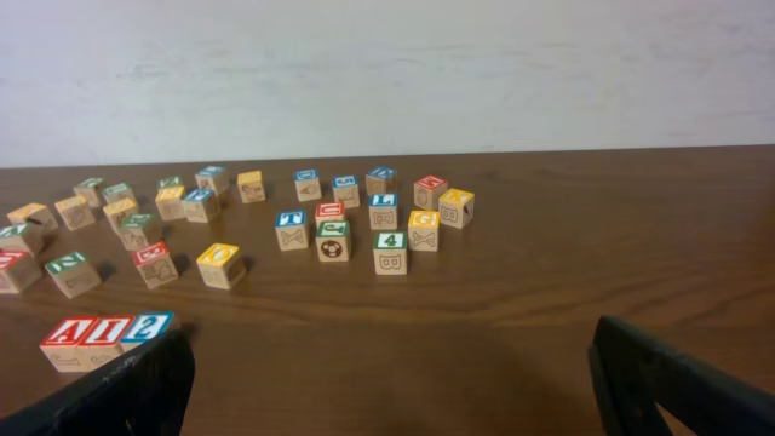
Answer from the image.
How far does the block near (219,262) sit to either side of the jaws? (in inches)
left: 6.0
find the forward offset of the cube near (455,201) from the fingertips along the tool axis
(in inches)
12.7
Can you confirm the cube near (455,201) lies to the right of the end effector? (yes/no)
Yes
